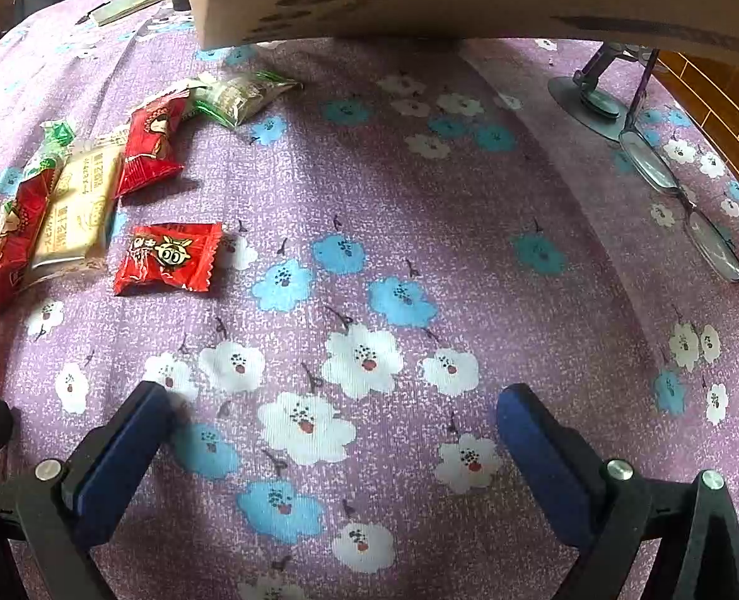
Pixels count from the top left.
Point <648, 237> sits 16 centimetres from the camera.
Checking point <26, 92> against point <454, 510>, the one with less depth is point <454, 510>.
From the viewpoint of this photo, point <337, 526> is 10 centimetres away.
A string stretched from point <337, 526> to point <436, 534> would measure 3 centimetres.
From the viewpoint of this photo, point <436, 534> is 10 centimetres away.
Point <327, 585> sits 9 centimetres from the camera.
